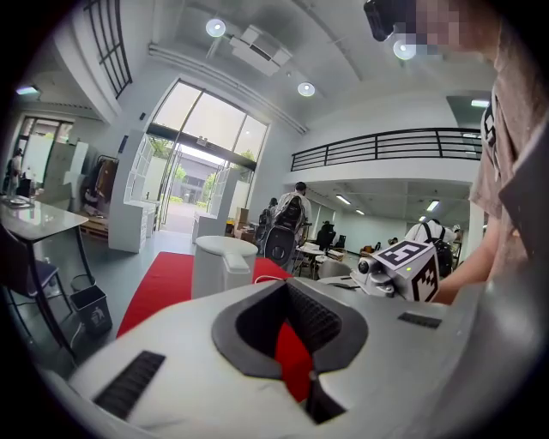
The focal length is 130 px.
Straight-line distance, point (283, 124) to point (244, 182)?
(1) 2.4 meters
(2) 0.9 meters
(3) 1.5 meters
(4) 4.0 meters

(1)

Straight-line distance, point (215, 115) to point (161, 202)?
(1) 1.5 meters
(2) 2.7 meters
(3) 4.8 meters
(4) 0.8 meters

(2)

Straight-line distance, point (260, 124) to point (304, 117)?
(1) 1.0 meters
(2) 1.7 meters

(2)

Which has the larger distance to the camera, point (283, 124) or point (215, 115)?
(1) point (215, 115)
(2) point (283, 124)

(2)

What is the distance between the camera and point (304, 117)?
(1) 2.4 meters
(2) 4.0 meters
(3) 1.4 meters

(2)

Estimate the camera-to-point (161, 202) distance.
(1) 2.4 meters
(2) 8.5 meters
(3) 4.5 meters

(1)

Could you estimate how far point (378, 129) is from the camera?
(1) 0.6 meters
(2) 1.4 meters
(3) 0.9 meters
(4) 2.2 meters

(4)

